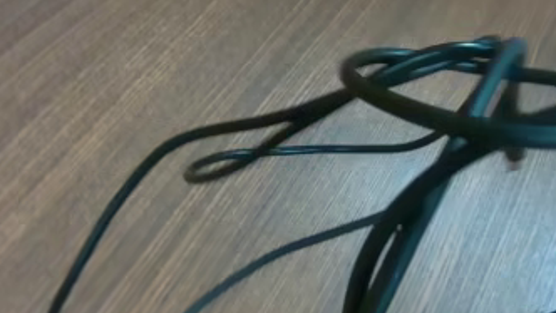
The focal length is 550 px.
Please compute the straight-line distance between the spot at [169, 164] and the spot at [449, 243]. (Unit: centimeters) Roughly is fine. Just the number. 17
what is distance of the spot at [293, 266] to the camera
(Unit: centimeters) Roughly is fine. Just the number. 29
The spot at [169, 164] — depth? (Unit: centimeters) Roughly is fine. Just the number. 31
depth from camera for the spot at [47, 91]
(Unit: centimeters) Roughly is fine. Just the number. 32
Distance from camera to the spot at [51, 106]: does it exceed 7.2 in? Yes.
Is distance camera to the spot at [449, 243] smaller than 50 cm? Yes.
